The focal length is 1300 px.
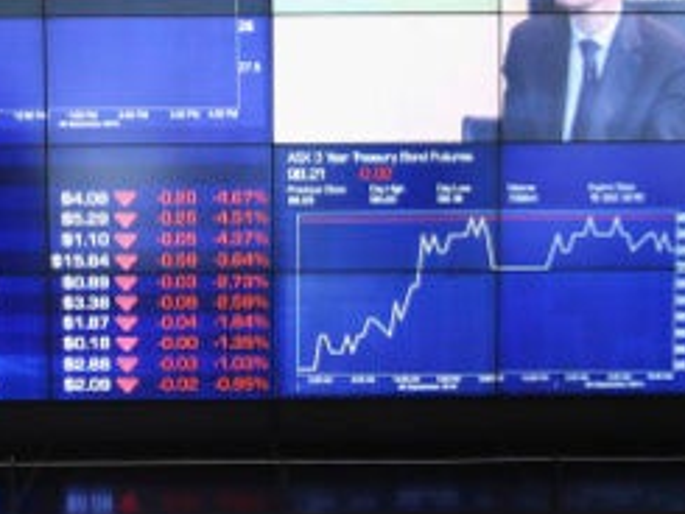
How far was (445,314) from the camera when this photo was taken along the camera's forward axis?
6.34 m

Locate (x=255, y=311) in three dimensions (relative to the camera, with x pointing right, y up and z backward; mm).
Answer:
(-419, -262, -6239)

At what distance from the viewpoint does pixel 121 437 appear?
6313mm

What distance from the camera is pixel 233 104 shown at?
6122 millimetres

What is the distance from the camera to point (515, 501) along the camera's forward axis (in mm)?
5661

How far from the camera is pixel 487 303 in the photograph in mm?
6347

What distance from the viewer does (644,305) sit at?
253 inches

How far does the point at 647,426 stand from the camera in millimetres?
6591

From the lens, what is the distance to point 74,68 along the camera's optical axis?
6.03m

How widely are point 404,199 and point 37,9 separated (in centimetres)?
196

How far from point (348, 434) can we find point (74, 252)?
162 cm

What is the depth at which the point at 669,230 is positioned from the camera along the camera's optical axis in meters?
6.42

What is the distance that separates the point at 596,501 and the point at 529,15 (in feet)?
7.41

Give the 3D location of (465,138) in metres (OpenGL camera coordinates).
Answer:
(0.58, 0.56, -6.24)

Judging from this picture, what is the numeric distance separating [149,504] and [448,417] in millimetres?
1704

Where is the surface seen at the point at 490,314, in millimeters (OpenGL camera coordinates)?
(704, -275, -6361)

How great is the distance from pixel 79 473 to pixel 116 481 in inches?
9.3

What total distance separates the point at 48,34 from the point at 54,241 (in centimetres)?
98
